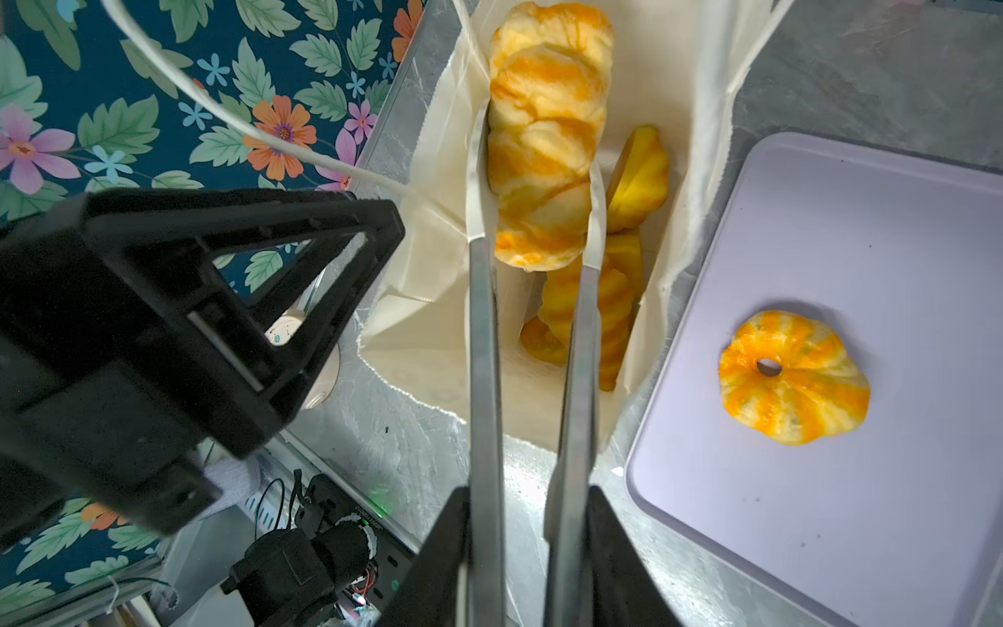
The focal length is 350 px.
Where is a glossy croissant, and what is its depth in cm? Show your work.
Pixel: (806, 403)
Endpoints: (768, 436), (824, 324)
Size in pixels = √((824 - 768)² + (436 - 324)²) = 125 px
Physical size ≈ 10.2 cm
Depth = focal length × physical size / size in pixels = 350 × 10.2 / 125 = 28.6 cm
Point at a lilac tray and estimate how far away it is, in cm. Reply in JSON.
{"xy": [858, 238], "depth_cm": 32.8}
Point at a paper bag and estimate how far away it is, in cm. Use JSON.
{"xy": [412, 343], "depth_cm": 18.0}
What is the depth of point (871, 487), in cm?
30.4
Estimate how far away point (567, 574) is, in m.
0.075
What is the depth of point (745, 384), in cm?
32.2
